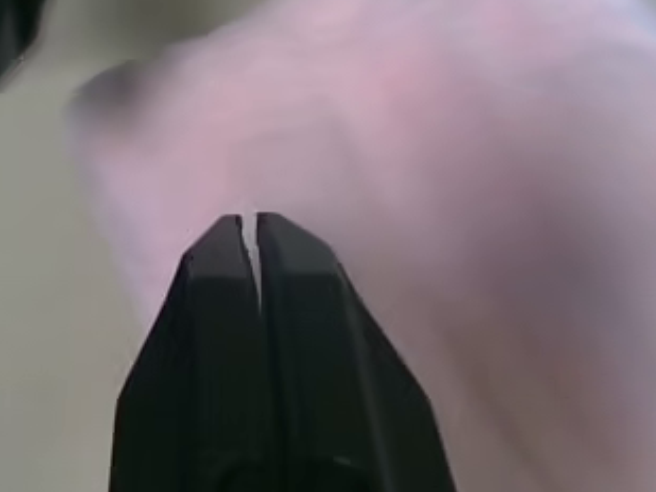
[request] How far away from the viewer does pixel column 438, row 22 sit, in centimetres?
[reply] approximately 23.2 centimetres
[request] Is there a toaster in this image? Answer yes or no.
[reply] no
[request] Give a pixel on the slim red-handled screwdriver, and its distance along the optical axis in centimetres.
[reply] This photo doesn't show any slim red-handled screwdriver.
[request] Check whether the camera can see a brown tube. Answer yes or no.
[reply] no
[request] Need depth of the towel located at column 512, row 198 from the camera. (Unit: centimetres)
[reply] approximately 21.4 centimetres
